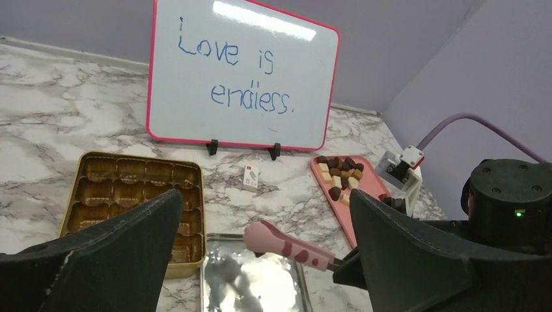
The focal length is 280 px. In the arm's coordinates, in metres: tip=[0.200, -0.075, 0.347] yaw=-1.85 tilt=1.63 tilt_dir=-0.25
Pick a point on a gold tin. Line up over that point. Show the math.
Gold tin: at (120, 180)
Where the gripper would land: below the picture
Error right in the picture: about -0.121 m
Error up in the picture: about 0.188 m
Picture right, in the arm's axes = (cos(yaw), sin(yaw)) = (cos(-1.85), sin(-1.85)) = (-0.276, -0.961)
Picture up, in the arm's axes = (-sin(yaw), cos(yaw)) = (0.961, -0.276)
Move = error right * picture right + error up * picture up = -0.121 * (-0.276, -0.961) + 0.188 * (0.961, -0.276) = (0.214, 0.064) m
Target = tip + move = (0.200, -0.075) + (0.214, 0.064) = (0.414, -0.011) m
Length of the move = sqrt(0.214^2 + 0.064^2) = 0.223 m
Lined up before moving (within 0.02 m)? 0.223 >= 0.02, so no
